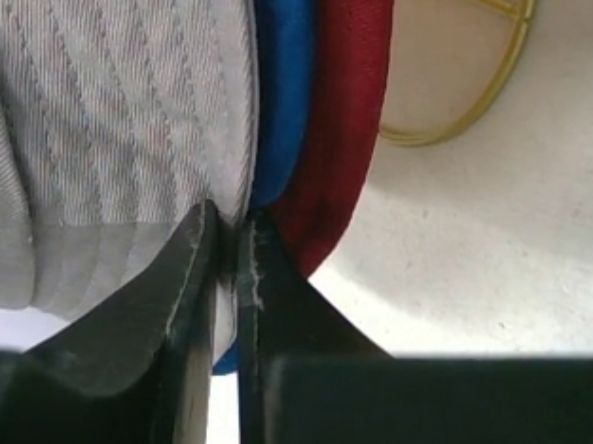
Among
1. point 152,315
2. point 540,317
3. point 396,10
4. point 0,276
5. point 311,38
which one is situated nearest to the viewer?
point 152,315

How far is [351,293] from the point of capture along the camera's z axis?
1.142 feet

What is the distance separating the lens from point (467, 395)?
0.035m

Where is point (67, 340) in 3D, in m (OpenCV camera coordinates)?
(-0.026, 0.013, 0.083)

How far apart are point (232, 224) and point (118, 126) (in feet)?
0.089

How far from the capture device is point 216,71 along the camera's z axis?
12.6 centimetres

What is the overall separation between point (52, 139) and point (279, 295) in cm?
5.7

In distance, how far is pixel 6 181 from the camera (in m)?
0.131

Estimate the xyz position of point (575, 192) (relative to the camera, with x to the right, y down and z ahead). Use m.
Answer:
(0.084, -0.009, 0.227)

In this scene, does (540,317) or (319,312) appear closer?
(319,312)

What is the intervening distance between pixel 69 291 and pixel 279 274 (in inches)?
2.49

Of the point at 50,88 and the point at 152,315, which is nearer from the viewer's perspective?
the point at 152,315

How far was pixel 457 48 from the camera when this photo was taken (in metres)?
0.255

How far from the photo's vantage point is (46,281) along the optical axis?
0.151 m

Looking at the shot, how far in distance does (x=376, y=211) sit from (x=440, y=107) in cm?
6.3

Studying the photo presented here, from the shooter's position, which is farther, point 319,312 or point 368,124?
point 368,124

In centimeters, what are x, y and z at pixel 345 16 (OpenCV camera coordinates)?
(0.8, -3.4, 12.1)

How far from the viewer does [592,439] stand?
0.035 m

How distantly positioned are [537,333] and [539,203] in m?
0.044

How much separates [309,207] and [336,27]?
37mm

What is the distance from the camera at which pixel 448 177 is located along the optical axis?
0.901 ft

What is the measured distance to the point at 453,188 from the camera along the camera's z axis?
27.3 cm

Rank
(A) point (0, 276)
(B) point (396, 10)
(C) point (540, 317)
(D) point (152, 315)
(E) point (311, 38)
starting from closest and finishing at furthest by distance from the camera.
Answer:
(D) point (152, 315)
(E) point (311, 38)
(A) point (0, 276)
(C) point (540, 317)
(B) point (396, 10)
